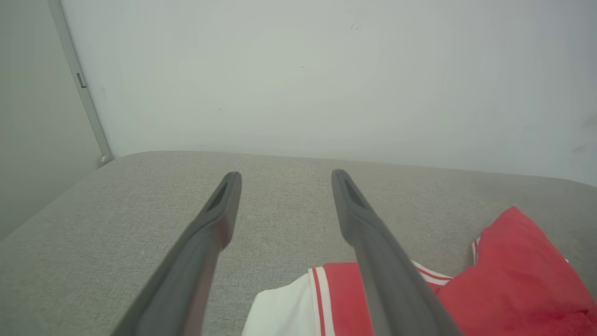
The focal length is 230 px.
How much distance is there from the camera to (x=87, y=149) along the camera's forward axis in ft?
1.924

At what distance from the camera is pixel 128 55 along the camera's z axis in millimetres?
530

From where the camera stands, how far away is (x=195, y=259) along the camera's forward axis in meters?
0.066

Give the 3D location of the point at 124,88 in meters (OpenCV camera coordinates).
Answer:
(-0.440, -0.184, 0.571)

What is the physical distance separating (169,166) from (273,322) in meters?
0.332

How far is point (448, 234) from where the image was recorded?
11.67 inches

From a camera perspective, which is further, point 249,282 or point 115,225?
point 115,225

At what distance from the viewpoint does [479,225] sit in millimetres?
314

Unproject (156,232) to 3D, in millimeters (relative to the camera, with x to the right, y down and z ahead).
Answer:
(-170, 86, 272)

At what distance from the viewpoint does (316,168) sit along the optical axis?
16.91 inches

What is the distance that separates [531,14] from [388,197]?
553mm

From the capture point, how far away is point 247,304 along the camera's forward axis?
0.207 m

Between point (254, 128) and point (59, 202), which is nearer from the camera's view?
point (59, 202)

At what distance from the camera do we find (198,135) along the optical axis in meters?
0.629

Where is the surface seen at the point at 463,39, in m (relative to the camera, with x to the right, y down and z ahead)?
(0.378, -0.275, 0.502)

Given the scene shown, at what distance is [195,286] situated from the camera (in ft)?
0.203

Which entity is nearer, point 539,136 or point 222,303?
point 222,303

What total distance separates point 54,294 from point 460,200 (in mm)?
526

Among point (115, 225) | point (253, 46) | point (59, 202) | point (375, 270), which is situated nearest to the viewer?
point (375, 270)

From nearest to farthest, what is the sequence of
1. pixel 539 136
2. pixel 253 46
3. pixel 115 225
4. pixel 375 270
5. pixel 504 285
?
pixel 375 270 < pixel 504 285 < pixel 115 225 < pixel 253 46 < pixel 539 136

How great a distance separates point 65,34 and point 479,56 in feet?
3.154

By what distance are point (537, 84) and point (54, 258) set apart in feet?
3.198

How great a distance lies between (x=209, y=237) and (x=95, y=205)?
13.83 inches
